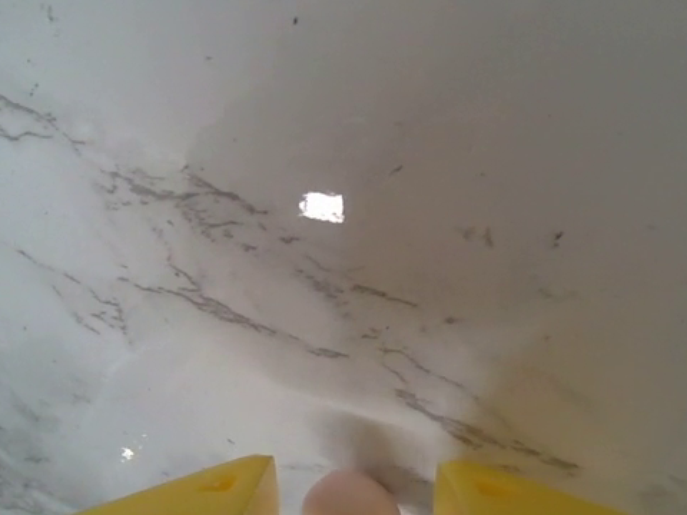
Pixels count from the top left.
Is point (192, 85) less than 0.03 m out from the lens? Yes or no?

No.

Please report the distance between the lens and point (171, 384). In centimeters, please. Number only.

12.1

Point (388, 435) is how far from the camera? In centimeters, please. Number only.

9.9

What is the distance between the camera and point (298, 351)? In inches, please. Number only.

3.8

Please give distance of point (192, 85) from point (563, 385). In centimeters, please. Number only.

6.5

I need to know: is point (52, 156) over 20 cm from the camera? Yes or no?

No.

